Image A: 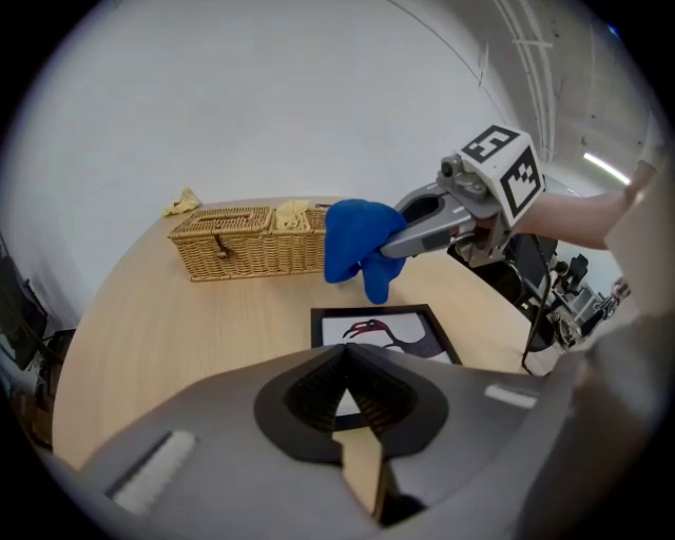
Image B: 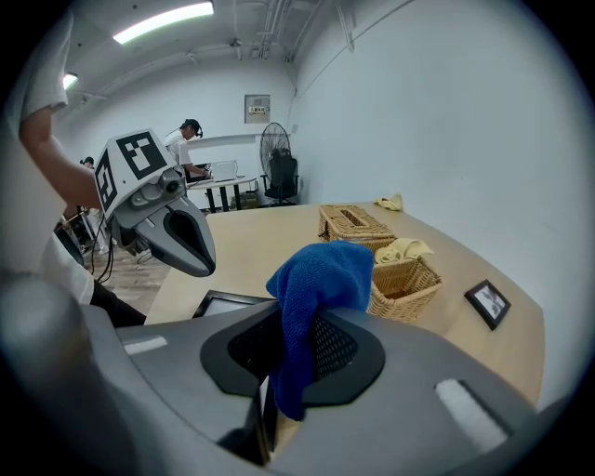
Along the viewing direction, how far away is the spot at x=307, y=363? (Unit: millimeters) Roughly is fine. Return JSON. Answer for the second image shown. {"answer_mm": 83}
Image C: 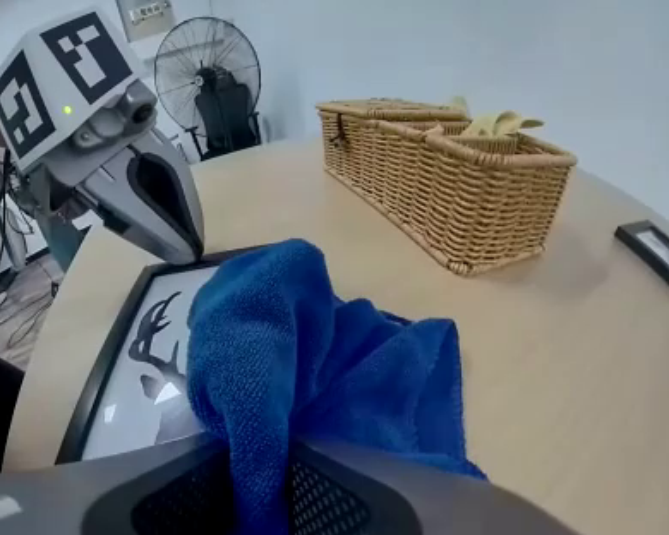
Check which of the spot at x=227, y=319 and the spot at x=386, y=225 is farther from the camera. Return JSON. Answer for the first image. {"answer": "spot at x=227, y=319"}
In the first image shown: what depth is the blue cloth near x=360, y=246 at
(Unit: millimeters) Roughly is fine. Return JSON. {"answer_mm": 163}
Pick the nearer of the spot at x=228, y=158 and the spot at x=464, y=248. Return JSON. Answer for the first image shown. {"answer": "spot at x=464, y=248"}
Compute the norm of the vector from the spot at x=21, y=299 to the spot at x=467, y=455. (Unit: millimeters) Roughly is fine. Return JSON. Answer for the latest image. {"answer_mm": 3155}
